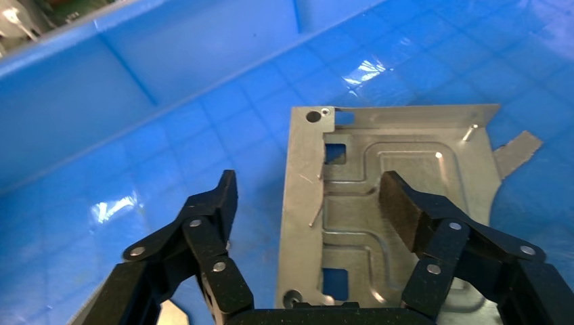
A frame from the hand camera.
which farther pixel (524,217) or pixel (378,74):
Pixel (378,74)
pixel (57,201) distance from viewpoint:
8.7 inches
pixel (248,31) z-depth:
9.0 inches
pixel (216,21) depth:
8.3 inches
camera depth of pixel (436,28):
9.5 inches
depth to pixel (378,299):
5.6 inches
